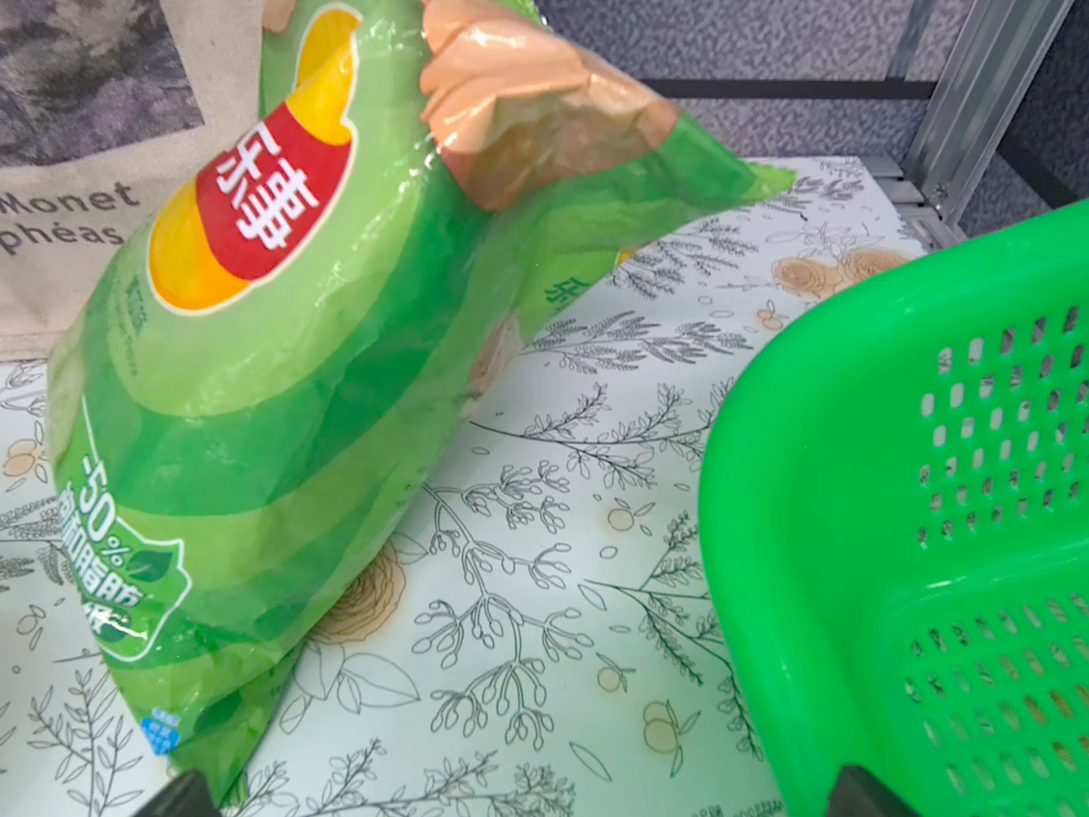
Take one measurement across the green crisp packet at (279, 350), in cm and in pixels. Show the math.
Real span ≈ 15.7 cm
Edge pixels: (74, 575), (562, 41)
Span in pixels = √((562 − 74)² + (575 − 41)²) = 723 px
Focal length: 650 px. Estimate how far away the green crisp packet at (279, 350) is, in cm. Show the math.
Depth = focal length × real span / span in pixels = 650 × 15.7 / 723 = 14.1 cm
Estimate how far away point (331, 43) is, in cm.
14.0
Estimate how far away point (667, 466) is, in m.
0.244
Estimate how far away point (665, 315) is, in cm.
30.1
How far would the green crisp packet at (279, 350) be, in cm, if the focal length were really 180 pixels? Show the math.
Depth = focal length × real span / span in pixels = 180 × 15.7 / 723 = 3.9 cm
